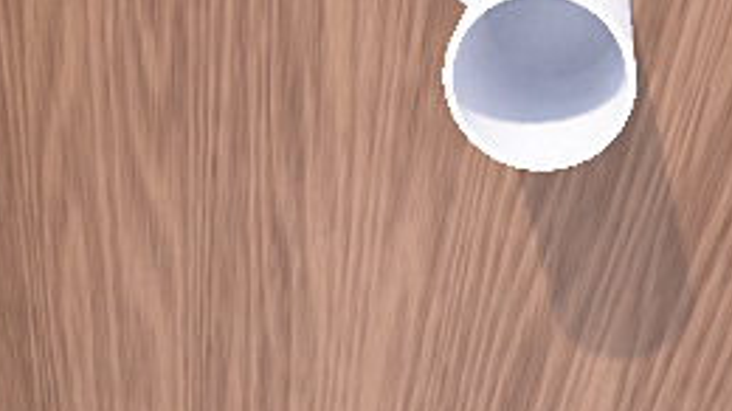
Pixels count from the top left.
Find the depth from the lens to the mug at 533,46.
40.9 centimetres.
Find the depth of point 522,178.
44.6 centimetres.
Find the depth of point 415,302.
49.6 centimetres.
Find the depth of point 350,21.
43.0 centimetres.
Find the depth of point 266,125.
46.6 centimetres.
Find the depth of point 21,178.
51.6 centimetres.
